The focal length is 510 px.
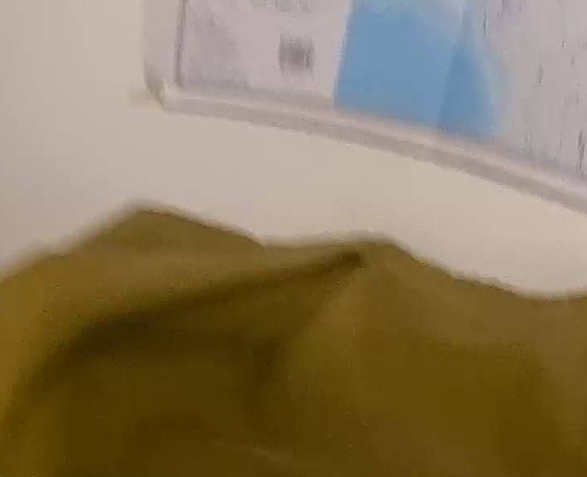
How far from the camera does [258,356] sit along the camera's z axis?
0.632ft

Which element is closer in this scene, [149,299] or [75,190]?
[149,299]

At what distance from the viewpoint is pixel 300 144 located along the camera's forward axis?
14.43 inches

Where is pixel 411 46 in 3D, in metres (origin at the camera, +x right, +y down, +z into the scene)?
(0.069, -0.127, 0.304)

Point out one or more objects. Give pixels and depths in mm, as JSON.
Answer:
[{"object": "olive garment", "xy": [440, 443], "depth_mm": 145}]

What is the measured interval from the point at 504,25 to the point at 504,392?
22.6cm

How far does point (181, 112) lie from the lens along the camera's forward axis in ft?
1.33

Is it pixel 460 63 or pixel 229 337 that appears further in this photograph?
pixel 460 63

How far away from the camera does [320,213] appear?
37.7 cm

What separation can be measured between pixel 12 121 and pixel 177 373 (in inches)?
19.64

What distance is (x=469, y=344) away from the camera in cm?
18.3

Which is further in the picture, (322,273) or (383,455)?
(322,273)

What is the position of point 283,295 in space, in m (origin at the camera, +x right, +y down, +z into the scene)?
(-0.004, 0.024, 0.218)

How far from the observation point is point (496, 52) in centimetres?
28.0

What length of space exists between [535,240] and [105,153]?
0.39 metres

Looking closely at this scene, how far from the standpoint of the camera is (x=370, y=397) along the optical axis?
165 mm

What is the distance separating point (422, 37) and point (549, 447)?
0.26 meters

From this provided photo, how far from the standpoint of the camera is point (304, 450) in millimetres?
151
